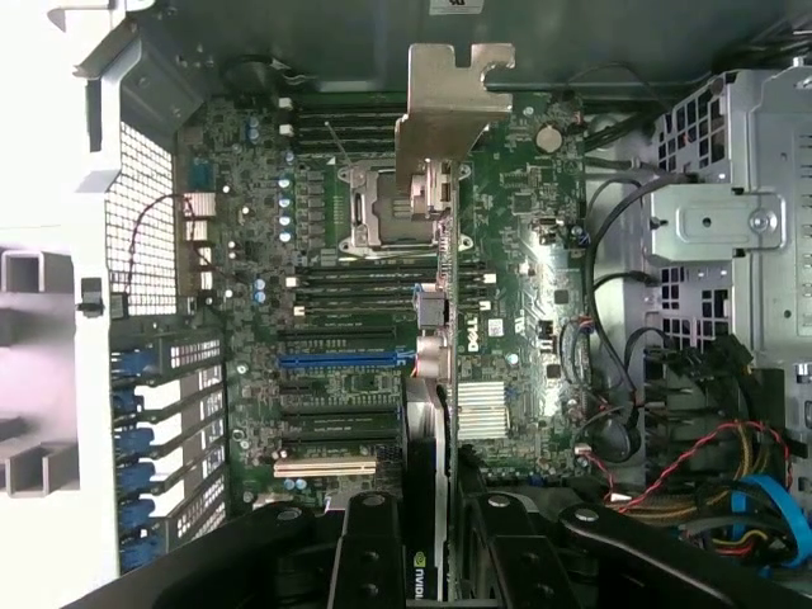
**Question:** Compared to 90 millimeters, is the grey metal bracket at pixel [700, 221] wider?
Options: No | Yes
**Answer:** No

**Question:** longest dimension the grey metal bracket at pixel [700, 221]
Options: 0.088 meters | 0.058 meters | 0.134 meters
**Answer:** 0.088 meters

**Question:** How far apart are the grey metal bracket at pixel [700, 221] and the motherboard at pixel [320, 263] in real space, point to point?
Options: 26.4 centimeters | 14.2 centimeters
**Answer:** 26.4 centimeters

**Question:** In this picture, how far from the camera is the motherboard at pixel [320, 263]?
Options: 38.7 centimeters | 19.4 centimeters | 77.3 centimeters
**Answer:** 38.7 centimeters

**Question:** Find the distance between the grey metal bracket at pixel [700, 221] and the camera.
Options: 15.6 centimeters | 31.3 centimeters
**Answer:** 31.3 centimeters

